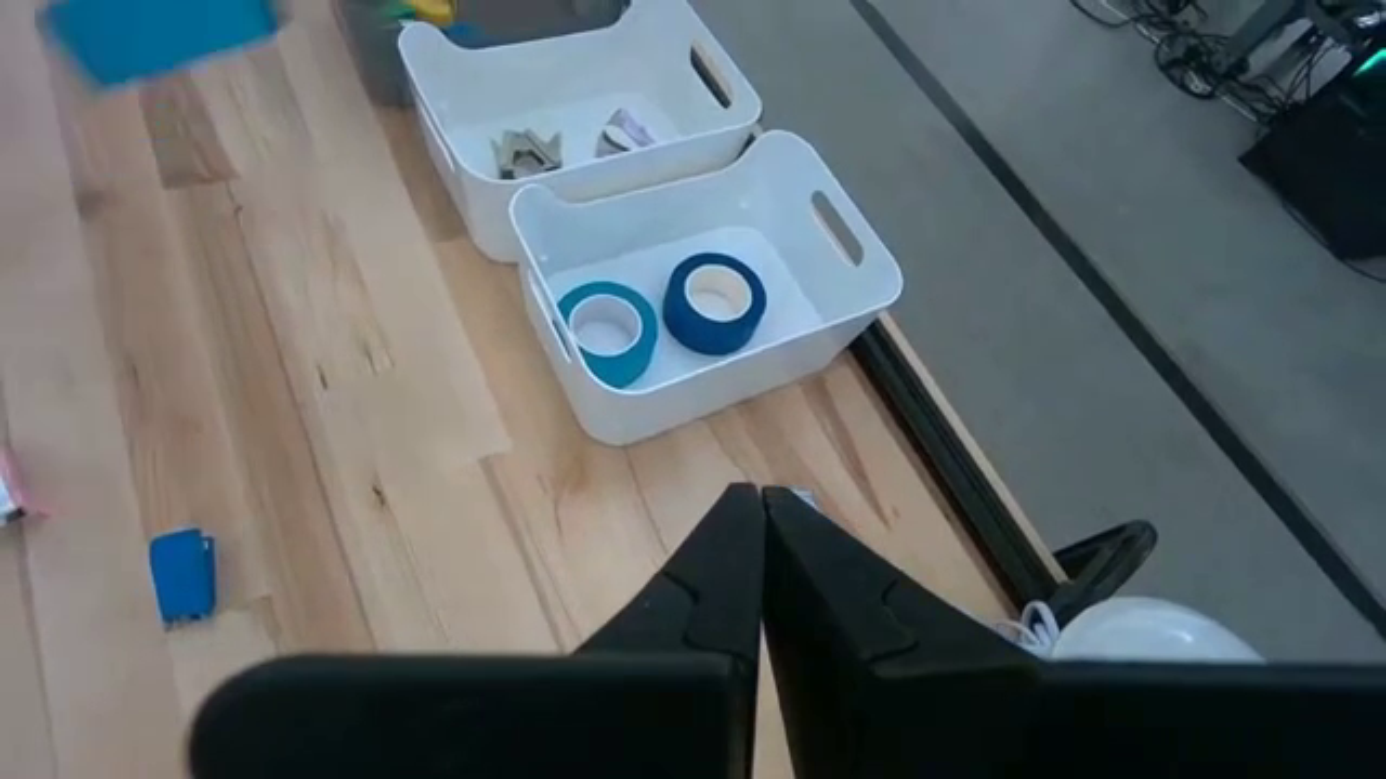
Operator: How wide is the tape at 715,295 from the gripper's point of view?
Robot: The true width of the tape at 715,295 is 2.3 in.
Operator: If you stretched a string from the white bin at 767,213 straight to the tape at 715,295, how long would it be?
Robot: Straight-line distance, the white bin at 767,213 to the tape at 715,295: 3.2 in.
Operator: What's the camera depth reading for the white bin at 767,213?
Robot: The distance between the camera and the white bin at 767,213 comes out to 18.8 in.
